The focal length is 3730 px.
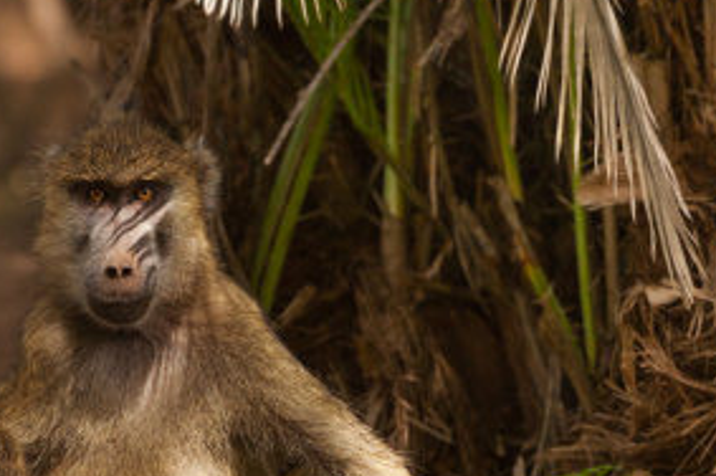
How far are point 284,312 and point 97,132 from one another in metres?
2.03

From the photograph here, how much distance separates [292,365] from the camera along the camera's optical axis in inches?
389

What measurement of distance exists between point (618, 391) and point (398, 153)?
1.07 m

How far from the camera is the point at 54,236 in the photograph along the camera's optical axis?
32.3 feet

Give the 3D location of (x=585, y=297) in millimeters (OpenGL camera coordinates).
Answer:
(650, -170, -10652)

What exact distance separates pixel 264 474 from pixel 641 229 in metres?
1.30

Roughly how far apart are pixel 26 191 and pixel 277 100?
65.6 inches

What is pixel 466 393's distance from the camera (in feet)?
38.1

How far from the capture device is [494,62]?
10.8 m

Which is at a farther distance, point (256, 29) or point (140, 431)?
point (256, 29)

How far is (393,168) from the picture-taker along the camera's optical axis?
11073 mm

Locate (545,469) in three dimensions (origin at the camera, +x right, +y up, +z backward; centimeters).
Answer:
(55, -68, -1100)

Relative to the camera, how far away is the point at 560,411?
36.2 feet

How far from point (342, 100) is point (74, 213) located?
1.61 metres

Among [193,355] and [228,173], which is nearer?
[193,355]

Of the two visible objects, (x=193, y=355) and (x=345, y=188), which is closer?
(x=193, y=355)

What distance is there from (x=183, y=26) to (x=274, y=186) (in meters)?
0.77

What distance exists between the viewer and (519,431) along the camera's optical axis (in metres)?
11.5

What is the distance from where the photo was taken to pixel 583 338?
11063mm

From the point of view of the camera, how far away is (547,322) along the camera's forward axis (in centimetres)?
1090

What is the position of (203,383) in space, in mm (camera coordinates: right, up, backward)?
(-405, -381, -9780)
